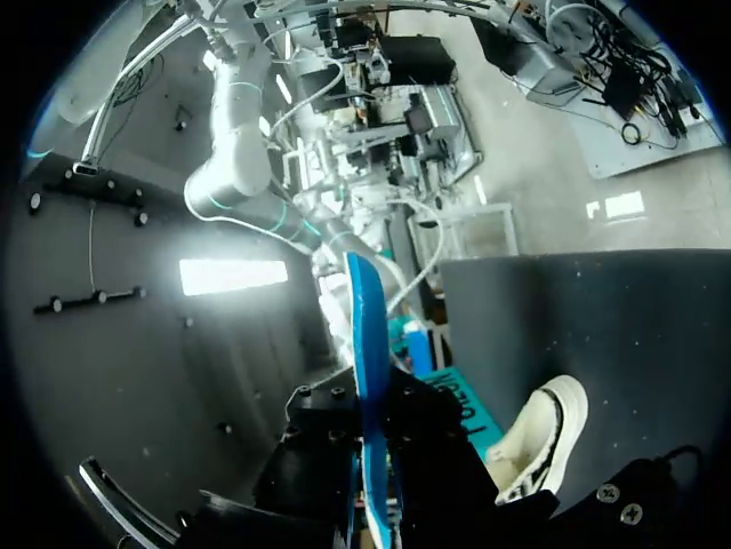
Can you measure the surface at 476,178 to the surface at 240,231, in centimetres? Number only.
=> 334
Guess how far the surface at 433,180 is from the lens. Measure in centimetres. Number only.
=> 271
The surface at 433,180 from the surface at 199,119, distance, in centimetres? Number only.
=> 330
What depth would a depth sensor at the camera report for the surface at 505,381, in centimetres? Number only.
=> 39
how far is the surface at 249,165 from the surface at 505,381 in real life
Measure in centimetres. Number only.
=> 63
